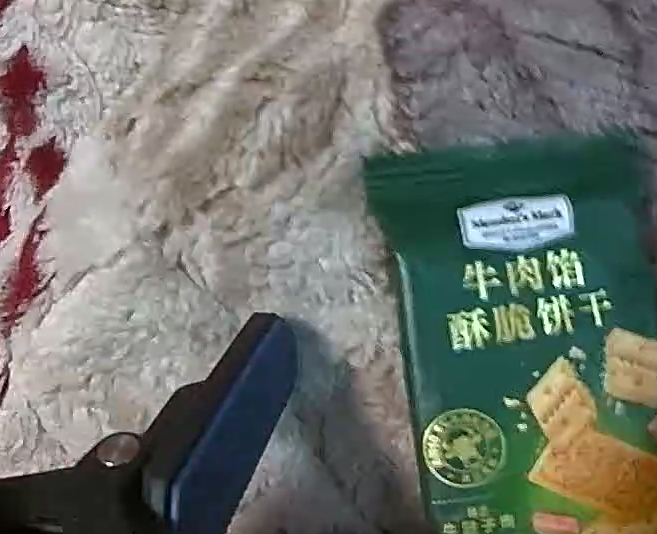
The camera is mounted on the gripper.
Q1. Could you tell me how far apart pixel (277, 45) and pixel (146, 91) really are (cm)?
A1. About 3.6 cm.

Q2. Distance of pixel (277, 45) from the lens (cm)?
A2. 12.1 cm from the camera.

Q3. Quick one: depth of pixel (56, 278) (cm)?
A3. Roughly 13.3 cm.

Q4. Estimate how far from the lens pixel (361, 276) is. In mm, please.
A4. Approximately 119 mm.

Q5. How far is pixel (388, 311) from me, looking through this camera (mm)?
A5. The camera is 119 mm from pixel (388, 311).

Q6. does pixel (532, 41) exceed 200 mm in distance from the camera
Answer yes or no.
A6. no

